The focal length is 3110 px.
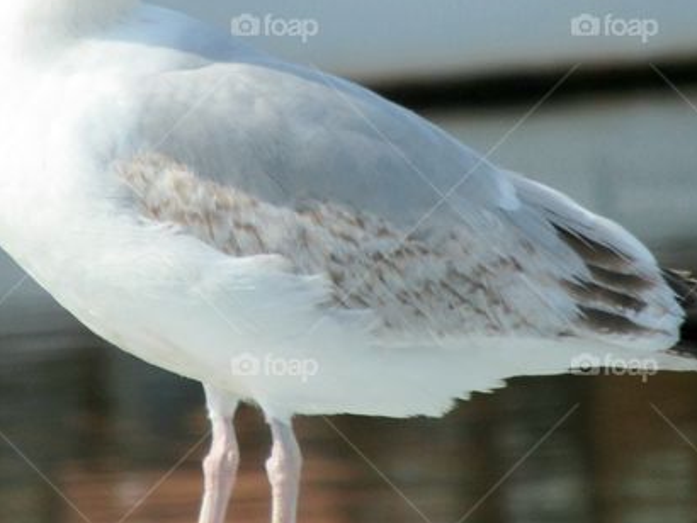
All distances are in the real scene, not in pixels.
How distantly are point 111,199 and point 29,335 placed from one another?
22.7 feet

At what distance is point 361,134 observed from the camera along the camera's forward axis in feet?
14.9

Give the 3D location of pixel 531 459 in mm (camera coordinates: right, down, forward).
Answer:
(523, 567, 8961)

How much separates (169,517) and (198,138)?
3.53 metres

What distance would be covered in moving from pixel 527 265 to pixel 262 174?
0.42 meters

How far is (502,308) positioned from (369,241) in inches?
8.7

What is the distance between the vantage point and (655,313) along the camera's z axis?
4.47 meters

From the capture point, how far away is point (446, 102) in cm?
1707

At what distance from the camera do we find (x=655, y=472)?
8668mm

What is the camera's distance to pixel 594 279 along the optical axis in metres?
4.57

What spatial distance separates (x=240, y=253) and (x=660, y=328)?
2.00 ft

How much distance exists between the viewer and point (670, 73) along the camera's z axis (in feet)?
58.7

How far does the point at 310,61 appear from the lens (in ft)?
53.5

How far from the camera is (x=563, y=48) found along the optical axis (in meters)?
17.2

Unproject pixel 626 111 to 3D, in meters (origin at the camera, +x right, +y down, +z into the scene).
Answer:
(1.50, -0.81, 16.85)

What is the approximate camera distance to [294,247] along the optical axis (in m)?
4.50

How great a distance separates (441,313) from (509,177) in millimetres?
288

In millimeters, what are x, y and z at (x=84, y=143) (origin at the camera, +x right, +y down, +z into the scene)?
(-368, -164, 4315)

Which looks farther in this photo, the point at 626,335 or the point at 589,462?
the point at 589,462

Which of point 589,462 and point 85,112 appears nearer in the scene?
point 85,112
